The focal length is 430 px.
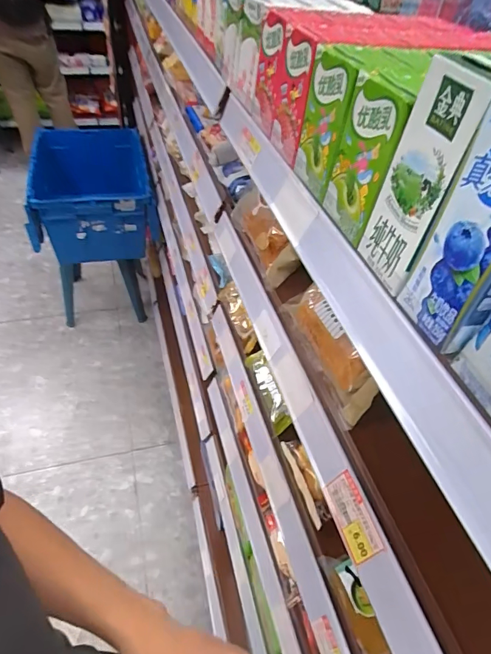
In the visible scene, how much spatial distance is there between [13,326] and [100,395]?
60.9cm

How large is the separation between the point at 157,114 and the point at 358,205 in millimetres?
1231

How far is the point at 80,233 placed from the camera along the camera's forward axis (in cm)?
155.9

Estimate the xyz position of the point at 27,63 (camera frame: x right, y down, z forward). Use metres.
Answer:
(-1.127, -1.366, 2.228)

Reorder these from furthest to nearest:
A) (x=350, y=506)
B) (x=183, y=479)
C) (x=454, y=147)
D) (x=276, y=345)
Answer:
(x=183, y=479)
(x=276, y=345)
(x=350, y=506)
(x=454, y=147)

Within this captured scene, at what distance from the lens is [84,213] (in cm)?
149.0

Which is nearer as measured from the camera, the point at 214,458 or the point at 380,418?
the point at 380,418

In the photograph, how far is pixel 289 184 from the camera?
391 millimetres

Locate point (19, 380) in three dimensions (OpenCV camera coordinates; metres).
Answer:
(-0.964, 0.230, 1.839)

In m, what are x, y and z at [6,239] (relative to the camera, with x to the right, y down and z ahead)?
(-1.358, -0.496, 2.452)

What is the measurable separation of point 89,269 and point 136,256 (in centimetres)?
71.7

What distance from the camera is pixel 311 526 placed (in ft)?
1.746

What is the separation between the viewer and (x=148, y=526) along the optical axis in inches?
59.15

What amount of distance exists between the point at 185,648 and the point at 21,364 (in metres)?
1.793

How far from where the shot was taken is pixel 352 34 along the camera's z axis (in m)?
0.371

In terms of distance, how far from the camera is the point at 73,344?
6.472 feet

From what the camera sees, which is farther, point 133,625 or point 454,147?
point 133,625

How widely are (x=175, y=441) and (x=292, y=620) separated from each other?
107.3 centimetres

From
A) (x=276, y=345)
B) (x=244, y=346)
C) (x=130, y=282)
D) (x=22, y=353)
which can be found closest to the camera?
(x=276, y=345)

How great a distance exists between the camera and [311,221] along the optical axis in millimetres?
364

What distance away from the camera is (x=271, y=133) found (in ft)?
1.451

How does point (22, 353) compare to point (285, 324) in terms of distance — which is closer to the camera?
point (285, 324)

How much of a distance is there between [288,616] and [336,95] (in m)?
0.711
